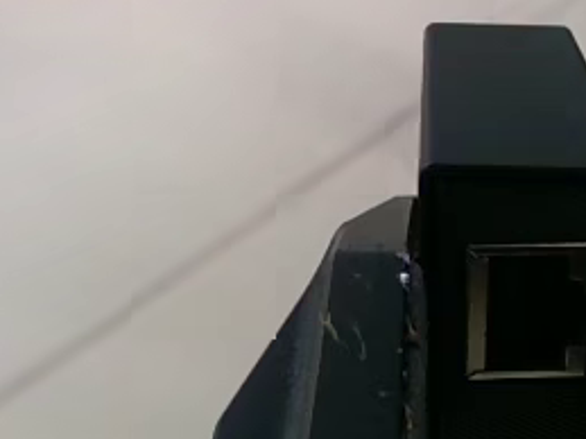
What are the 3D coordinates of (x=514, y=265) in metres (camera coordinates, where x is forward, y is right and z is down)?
(0.077, 0.019, 0.004)

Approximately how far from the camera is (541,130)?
0.081 metres

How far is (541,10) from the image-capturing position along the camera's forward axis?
1.391ft

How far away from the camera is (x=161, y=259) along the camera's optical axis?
10.44 inches

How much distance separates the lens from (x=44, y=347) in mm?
237

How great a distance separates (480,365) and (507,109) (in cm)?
2.5

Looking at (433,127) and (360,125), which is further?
(360,125)

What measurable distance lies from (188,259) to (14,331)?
2.00 inches

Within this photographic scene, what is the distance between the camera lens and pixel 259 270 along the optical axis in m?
0.264

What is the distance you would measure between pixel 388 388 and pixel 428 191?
0.020 meters

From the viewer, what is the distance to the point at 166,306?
0.251 metres

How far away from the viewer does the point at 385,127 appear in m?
0.327

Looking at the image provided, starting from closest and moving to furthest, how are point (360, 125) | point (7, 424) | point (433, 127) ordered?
point (433, 127)
point (7, 424)
point (360, 125)

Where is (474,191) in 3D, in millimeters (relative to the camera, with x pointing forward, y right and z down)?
(75, 15, -2)

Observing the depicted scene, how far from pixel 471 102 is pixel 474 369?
2.6cm

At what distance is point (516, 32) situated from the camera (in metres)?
0.106

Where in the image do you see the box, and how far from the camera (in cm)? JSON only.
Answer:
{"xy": [523, 363], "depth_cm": 7.9}

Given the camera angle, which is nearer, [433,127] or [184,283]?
[433,127]
